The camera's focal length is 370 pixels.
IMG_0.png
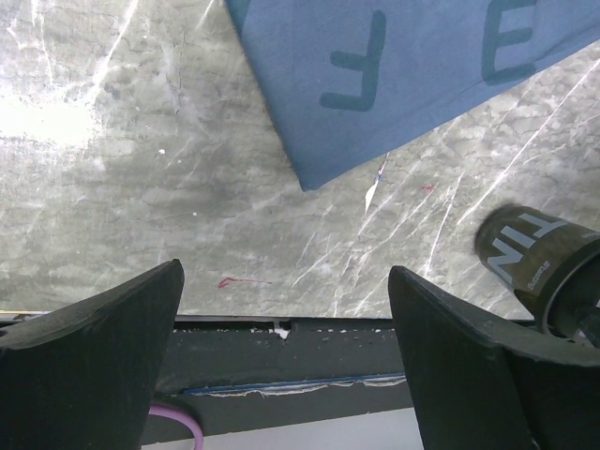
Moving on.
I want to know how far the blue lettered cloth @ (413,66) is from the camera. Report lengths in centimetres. 23.4 cm
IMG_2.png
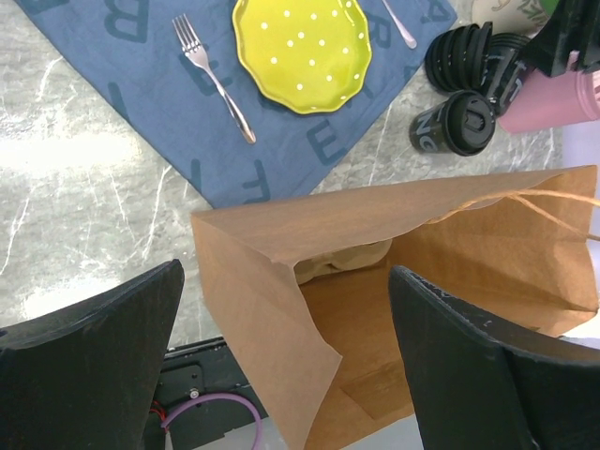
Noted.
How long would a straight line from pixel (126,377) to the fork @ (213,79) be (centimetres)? 41.8 cm
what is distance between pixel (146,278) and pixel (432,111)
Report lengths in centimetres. 51.0 cm
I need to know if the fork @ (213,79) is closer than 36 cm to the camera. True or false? false
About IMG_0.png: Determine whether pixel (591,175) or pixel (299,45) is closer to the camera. pixel (299,45)
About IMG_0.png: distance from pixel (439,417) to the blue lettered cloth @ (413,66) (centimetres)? 21.0 cm
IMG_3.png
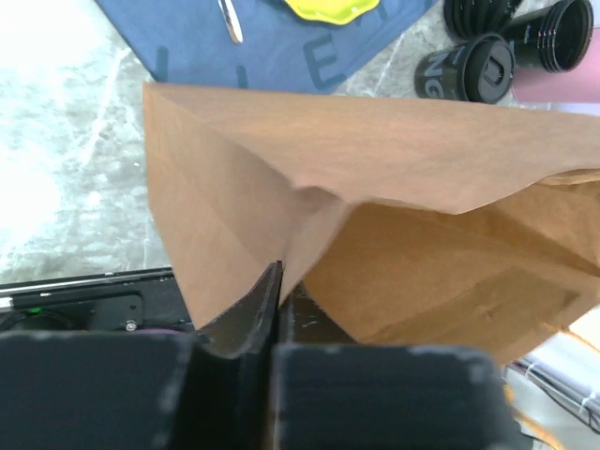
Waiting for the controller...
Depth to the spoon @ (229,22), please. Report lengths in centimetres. 37.0 cm
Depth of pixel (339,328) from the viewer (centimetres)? 8.1 cm
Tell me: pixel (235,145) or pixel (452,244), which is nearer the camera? pixel (235,145)
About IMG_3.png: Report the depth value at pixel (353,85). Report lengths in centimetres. 46.9 cm
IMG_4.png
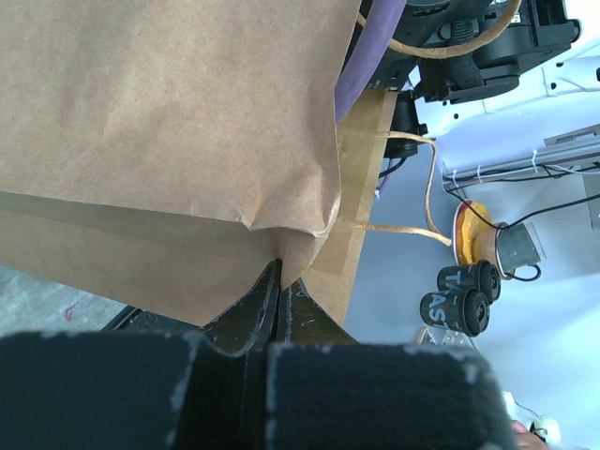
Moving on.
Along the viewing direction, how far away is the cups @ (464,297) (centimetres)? 65.7 cm
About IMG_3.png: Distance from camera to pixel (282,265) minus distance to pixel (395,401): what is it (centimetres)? 10.3 cm
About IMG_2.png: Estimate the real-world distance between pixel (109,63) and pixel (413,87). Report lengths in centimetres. 42.8 cm
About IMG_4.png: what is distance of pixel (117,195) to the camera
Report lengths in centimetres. 13.2 cm
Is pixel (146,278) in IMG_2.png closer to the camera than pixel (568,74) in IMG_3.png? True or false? true
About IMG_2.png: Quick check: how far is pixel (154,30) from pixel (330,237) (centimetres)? 35.8 cm
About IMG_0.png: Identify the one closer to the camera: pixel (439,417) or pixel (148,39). pixel (439,417)
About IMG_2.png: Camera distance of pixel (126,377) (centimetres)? 10.2 cm
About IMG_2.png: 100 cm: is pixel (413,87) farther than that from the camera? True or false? false
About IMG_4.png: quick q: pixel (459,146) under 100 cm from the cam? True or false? true
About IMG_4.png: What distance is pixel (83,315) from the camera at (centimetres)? 32.7 cm
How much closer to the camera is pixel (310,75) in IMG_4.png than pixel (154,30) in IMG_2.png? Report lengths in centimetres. 28.7 cm
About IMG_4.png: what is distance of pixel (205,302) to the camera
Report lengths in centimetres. 16.1 cm
